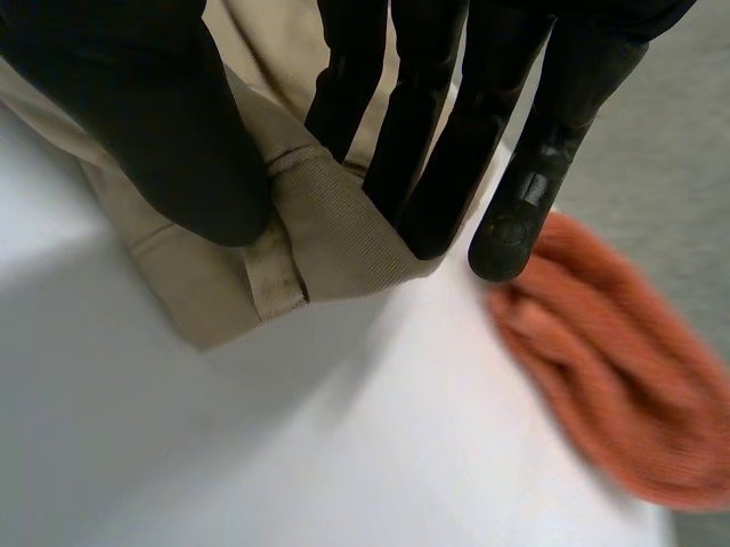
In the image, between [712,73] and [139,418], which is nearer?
[139,418]

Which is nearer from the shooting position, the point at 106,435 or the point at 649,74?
the point at 106,435

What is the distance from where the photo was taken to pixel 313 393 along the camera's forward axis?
17.3 cm

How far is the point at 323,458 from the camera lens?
6.35 inches

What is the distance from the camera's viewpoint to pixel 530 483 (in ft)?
0.773

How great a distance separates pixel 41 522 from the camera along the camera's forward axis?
4.05 inches

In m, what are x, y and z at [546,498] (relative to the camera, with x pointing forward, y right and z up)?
(0.238, 0.099, -0.123)

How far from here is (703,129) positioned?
53.0 cm

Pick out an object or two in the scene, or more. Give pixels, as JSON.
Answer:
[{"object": "waistband", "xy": [331, 227]}]

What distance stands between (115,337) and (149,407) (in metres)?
0.023

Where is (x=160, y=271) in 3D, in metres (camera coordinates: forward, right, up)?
(0.133, -0.060, -0.001)

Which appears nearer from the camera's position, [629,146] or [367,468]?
[367,468]

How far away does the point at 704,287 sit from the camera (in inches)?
23.30

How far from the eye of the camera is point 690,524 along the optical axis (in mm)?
733

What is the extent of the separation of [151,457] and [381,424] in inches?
3.68

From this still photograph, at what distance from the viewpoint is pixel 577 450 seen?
286 mm

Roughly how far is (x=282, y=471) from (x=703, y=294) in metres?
0.660
